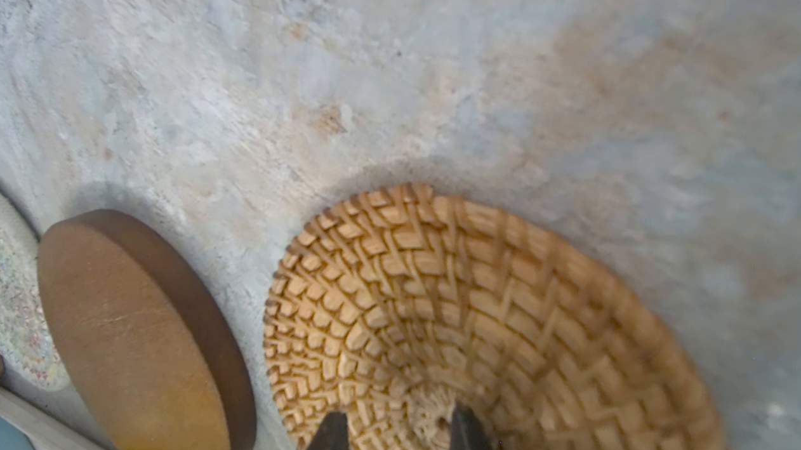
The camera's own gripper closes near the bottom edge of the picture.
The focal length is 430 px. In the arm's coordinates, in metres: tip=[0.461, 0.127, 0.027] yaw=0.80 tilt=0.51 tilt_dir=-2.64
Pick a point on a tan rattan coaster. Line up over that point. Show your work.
Tan rattan coaster: pixel (433, 305)
Going straight down, the gripper lands at: (408, 413)
Error right in the picture ≈ 0.005 m
Error up in the picture ≈ 0.028 m
Picture right, in the arm's axes = (cos(yaw), sin(yaw)) = (cos(0.80), sin(0.80)) = (0.697, 0.717)
Picture up, in the arm's axes = (-sin(yaw), cos(yaw)) = (-0.717, 0.697)
Move = error right * picture right + error up * picture up = 0.005 * (0.697, 0.717) + 0.028 * (-0.717, 0.697) = (-0.017, 0.023) m
Target = tip + move = (0.461, 0.127) + (-0.017, 0.023) = (0.444, 0.150) m
Length of the move = sqrt((-0.017)^2 + 0.023^2) = 0.029 m
Lined up before moving (within 0.02 m)? 0.029 >= 0.02, so no
